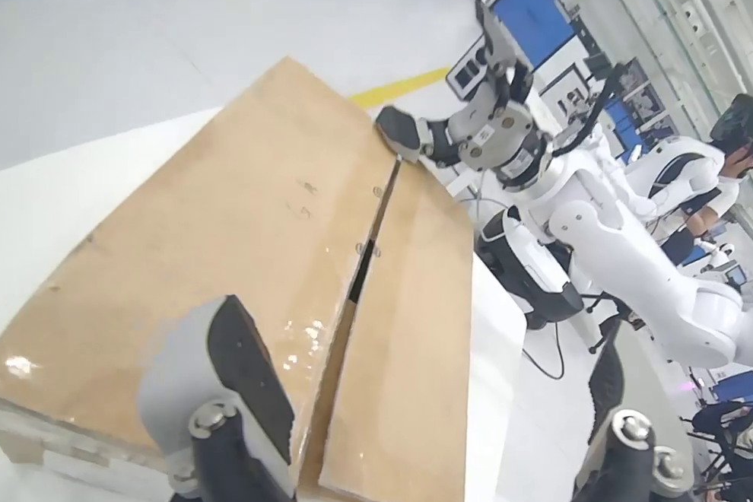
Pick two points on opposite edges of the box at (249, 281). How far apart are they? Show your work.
Physical size: about 25.1 cm
Edge pixels: (64, 260), (470, 308)
Apparent size = sqrt((470 - 64)^2 + (308 - 260)^2) = 409 px
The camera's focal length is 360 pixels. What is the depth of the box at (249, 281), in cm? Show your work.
Distance from the camera = focal length * physical size / apparent size = 360 * 25.1 / 409 = 22.1 cm
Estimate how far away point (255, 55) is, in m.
1.50
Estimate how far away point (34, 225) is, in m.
0.25
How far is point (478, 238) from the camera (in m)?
2.21
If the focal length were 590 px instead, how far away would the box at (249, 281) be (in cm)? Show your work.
Distance from the camera = focal length * physical size / apparent size = 590 * 25.1 / 409 = 36.2 cm
